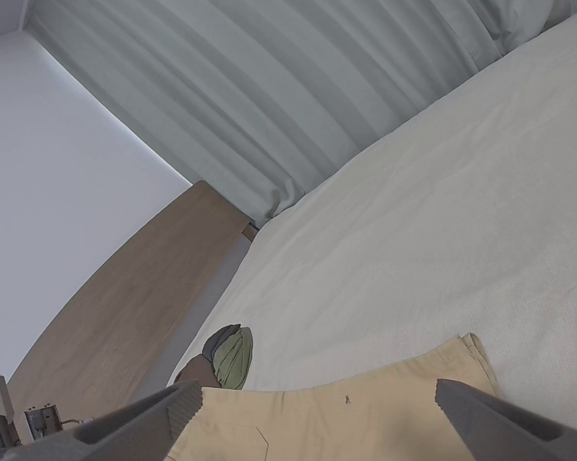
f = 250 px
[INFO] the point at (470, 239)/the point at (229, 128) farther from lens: the point at (229, 128)
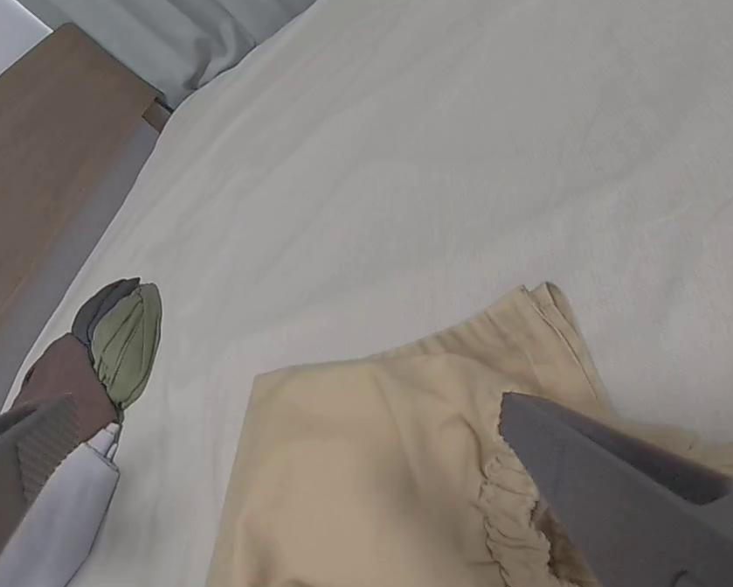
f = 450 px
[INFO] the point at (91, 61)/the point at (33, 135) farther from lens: the point at (91, 61)
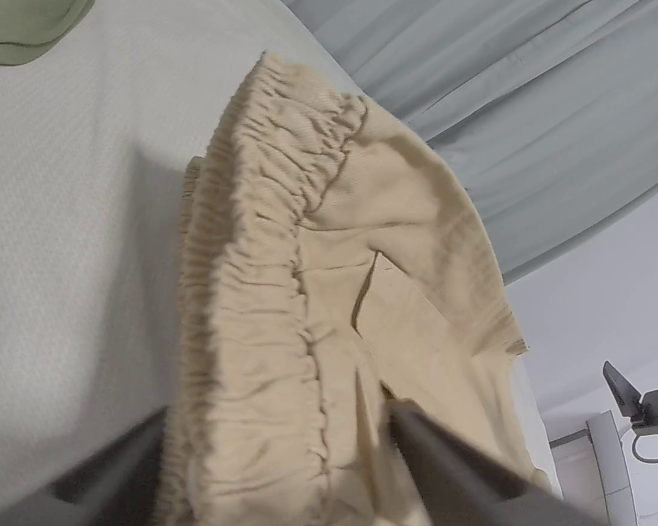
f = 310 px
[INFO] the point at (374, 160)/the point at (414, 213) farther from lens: the point at (414, 213)
